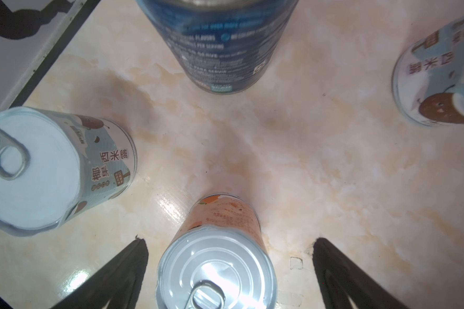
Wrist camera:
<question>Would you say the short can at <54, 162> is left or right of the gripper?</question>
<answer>left</answer>
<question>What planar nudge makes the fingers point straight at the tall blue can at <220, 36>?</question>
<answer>left by 0.2 cm, then up by 9.4 cm</answer>
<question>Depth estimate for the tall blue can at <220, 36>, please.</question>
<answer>approx. 7.0 cm</answer>
